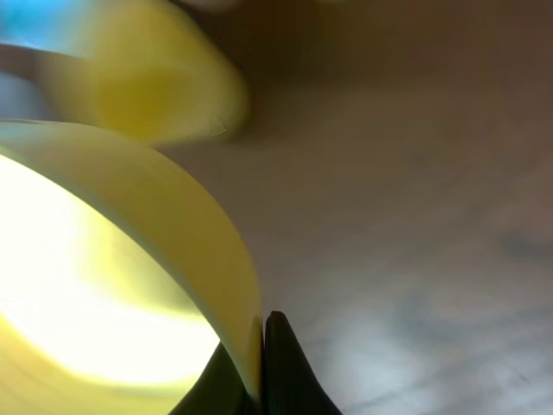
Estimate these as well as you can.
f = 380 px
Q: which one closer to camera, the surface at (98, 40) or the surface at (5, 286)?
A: Closer: the surface at (5, 286)
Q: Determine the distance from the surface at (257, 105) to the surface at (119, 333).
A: They're about 17.6cm apart.
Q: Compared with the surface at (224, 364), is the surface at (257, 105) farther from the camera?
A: Yes.
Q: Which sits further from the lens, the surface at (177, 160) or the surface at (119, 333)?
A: The surface at (177, 160).
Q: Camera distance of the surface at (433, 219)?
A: Close to 23.1cm.
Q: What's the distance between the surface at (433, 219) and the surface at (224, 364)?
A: My estimate is 19.3cm.
